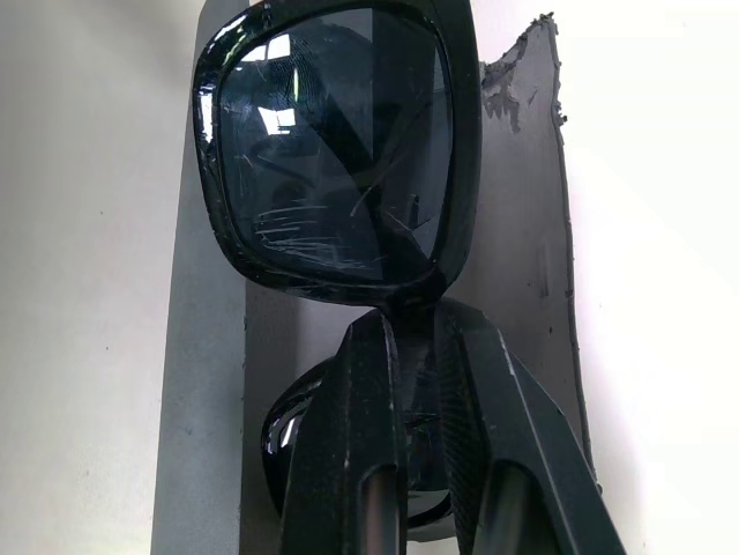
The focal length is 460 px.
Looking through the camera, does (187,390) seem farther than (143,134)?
No

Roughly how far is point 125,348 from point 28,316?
0.026m

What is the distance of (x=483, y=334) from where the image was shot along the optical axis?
0.248 feet

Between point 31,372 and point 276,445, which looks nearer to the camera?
point 276,445

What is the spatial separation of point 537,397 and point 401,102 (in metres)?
0.060

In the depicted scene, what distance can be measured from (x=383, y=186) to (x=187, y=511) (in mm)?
78

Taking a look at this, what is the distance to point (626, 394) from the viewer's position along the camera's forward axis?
0.161m

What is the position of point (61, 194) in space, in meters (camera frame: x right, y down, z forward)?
(-0.086, -0.023, 0.129)

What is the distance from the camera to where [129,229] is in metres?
0.133

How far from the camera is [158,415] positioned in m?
0.125

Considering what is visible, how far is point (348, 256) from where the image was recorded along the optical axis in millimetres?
91

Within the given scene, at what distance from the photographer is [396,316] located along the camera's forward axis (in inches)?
3.75

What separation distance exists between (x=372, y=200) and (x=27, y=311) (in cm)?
10.1

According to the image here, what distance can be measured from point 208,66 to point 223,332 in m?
0.054

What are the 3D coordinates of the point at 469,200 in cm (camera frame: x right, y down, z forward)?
(2.2, -1.5, 9.1)

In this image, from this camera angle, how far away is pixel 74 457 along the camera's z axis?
0.118 metres

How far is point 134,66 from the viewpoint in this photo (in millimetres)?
142

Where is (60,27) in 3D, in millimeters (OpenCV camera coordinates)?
(-92, -76, 137)

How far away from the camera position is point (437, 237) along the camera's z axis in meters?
0.092

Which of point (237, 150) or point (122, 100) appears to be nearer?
point (237, 150)

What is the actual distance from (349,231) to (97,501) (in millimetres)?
99
